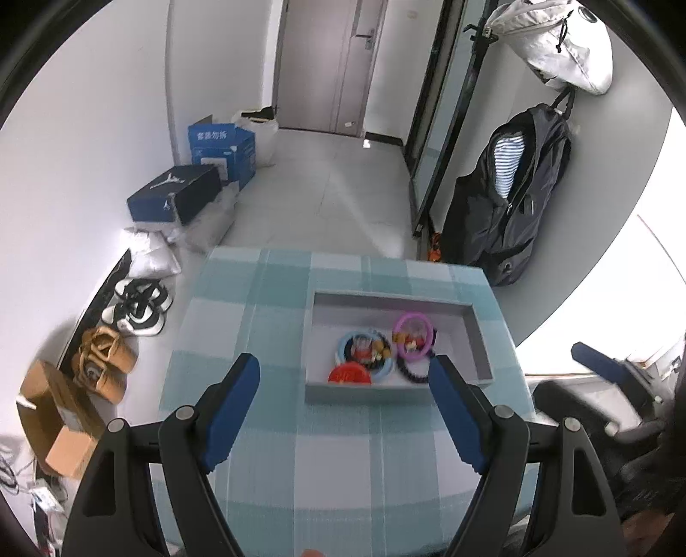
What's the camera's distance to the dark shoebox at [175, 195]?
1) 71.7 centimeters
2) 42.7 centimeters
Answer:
1)
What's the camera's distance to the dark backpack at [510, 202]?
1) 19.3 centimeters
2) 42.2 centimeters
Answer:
2)
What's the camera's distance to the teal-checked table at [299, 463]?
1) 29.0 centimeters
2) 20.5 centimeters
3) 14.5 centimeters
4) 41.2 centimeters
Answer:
2)
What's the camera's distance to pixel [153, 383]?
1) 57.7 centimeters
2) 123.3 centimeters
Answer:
1)
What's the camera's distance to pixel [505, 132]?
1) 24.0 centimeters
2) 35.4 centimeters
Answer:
2)
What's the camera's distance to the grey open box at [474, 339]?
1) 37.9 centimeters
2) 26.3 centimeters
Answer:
2)
